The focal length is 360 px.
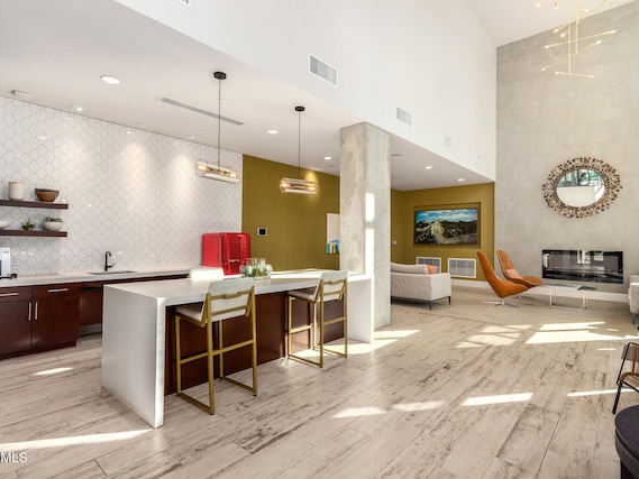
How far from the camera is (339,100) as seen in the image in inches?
181

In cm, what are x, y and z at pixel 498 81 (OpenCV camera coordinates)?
(491, -437, 1010)

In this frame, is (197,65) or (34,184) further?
(34,184)

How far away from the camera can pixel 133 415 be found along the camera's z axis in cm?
271

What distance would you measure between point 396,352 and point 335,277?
132 cm

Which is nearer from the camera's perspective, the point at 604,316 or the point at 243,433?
the point at 243,433

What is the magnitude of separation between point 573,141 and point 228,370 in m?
9.59

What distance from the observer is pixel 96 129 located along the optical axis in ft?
16.7

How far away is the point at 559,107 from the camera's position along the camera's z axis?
9.13 m

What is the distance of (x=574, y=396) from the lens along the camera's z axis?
3.26m

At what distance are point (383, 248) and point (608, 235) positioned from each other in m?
6.29

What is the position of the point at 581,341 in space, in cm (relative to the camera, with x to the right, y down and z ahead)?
(363, 142, 514)

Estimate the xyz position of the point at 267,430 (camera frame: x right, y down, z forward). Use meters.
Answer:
(-0.37, 1.35, 2.53)

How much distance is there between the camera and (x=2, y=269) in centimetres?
405

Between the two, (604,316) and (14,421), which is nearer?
(14,421)

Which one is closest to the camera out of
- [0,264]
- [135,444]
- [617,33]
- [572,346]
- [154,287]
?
[135,444]

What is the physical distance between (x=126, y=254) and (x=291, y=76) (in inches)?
145

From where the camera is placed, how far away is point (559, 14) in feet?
28.9

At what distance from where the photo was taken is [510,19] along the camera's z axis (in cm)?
909

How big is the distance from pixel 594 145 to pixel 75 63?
404 inches

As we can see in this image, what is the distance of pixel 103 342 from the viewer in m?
3.19

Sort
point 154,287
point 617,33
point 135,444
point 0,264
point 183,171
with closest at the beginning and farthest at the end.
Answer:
point 135,444 → point 154,287 → point 0,264 → point 183,171 → point 617,33

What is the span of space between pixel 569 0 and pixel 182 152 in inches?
360
